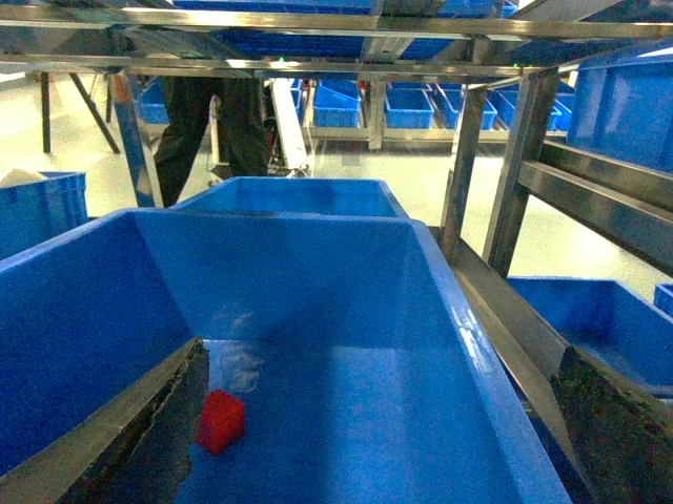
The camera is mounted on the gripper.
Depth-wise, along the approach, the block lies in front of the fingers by 0.164 metres.
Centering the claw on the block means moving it 0.118 metres to the left and 0.229 metres down.
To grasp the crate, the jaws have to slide right.
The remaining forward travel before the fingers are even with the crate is 0.142 metres.
